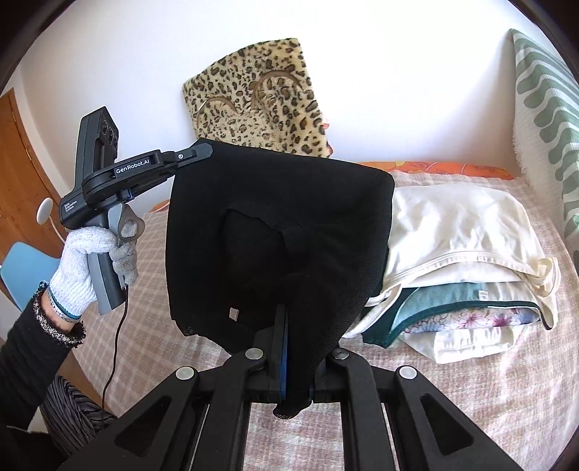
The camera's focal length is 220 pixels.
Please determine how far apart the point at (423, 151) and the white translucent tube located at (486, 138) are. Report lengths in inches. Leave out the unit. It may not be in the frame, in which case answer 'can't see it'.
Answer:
can't see it
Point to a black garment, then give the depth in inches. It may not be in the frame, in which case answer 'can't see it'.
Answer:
(282, 232), 6.6 inches
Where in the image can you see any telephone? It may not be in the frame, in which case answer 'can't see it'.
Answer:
can't see it
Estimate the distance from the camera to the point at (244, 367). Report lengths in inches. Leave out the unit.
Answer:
2.7
